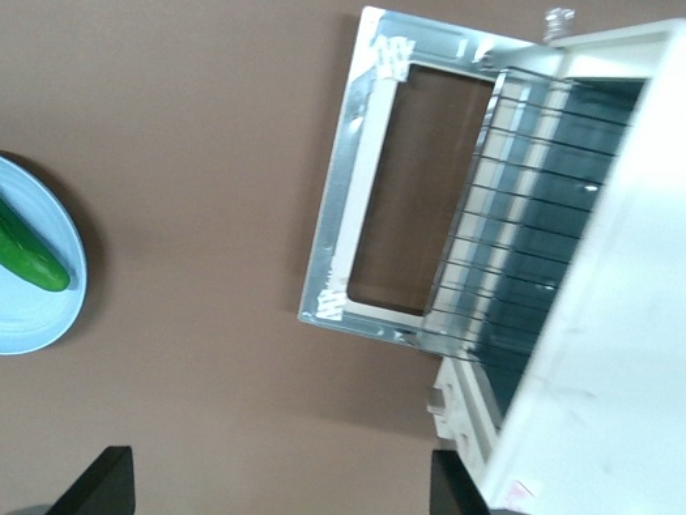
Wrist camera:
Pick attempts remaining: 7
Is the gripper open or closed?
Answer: It's open.
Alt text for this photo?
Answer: A robot gripper's view of a toy-like white oven with its door open, beside a green vegetable on a light blue plate.
what's the real distance the spot at (612, 494) to the cream-white oven at (631, 353)
No need to be exact.
Answer: 12 cm
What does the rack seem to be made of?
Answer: The rack seems to be made of thin metal wire.
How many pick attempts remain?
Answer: There are 7 pick attempts remaining.
